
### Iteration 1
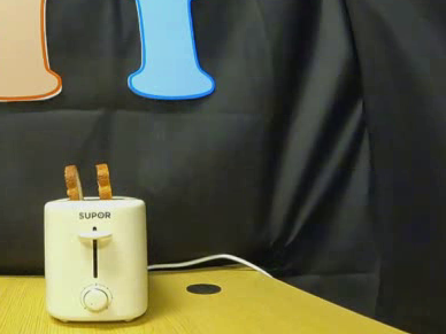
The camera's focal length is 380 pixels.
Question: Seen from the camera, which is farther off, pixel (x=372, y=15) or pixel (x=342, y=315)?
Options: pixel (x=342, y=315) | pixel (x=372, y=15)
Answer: pixel (x=372, y=15)


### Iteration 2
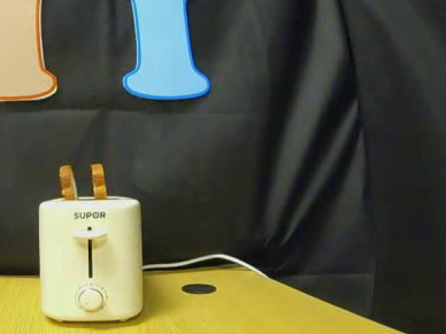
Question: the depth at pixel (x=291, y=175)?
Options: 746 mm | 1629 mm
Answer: 746 mm

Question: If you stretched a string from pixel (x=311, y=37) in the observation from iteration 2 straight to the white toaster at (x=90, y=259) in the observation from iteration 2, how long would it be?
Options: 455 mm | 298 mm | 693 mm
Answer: 693 mm

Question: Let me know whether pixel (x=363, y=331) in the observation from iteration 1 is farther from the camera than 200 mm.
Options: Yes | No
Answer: Yes

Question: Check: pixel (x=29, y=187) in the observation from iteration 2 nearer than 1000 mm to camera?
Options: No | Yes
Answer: Yes

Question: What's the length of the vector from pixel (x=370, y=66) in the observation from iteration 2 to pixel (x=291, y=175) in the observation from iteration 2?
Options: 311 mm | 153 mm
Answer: 311 mm

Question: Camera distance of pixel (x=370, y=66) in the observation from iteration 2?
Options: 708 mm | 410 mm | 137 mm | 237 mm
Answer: 708 mm

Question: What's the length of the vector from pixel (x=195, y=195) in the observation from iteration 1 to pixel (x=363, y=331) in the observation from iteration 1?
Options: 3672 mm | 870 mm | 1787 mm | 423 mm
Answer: 423 mm

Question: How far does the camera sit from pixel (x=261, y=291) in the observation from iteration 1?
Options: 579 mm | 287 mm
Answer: 579 mm

